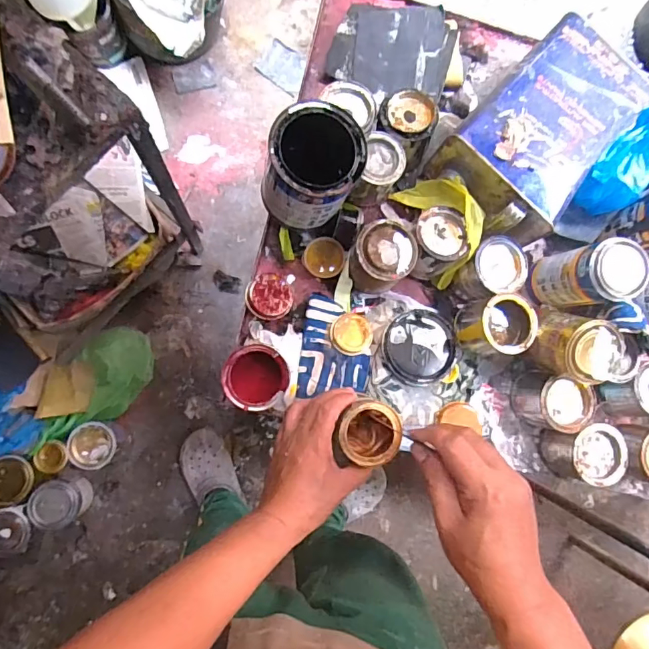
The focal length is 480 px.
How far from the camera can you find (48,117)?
0.577m

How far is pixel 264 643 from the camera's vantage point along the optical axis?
0.467m

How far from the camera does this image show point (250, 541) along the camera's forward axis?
424mm

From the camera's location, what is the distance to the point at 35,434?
106.1 cm

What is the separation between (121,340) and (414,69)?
2.717 ft

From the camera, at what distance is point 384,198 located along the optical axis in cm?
65.0

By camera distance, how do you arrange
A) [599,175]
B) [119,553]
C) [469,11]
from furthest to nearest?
[469,11] > [119,553] > [599,175]

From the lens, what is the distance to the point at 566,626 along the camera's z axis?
1.146ft

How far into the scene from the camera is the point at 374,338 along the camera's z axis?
623 millimetres

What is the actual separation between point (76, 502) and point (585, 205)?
3.793ft

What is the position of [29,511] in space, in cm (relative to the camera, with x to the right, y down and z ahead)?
(-65.4, 41.4, 107.0)

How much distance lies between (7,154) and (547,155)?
62.0 centimetres

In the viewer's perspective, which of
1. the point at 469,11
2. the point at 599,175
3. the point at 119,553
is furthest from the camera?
the point at 469,11

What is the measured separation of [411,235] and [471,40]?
1.095 feet

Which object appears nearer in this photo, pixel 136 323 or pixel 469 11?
pixel 136 323

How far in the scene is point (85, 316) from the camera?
1028 mm

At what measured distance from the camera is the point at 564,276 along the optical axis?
59.1 centimetres

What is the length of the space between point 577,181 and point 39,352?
1.035m

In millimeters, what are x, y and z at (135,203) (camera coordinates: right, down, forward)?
(-397, -255, 1017)

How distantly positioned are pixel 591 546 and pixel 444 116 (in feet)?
3.747

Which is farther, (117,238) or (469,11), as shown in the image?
(469,11)

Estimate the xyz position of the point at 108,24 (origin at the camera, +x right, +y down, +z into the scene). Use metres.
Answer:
(-0.530, -0.737, 1.185)
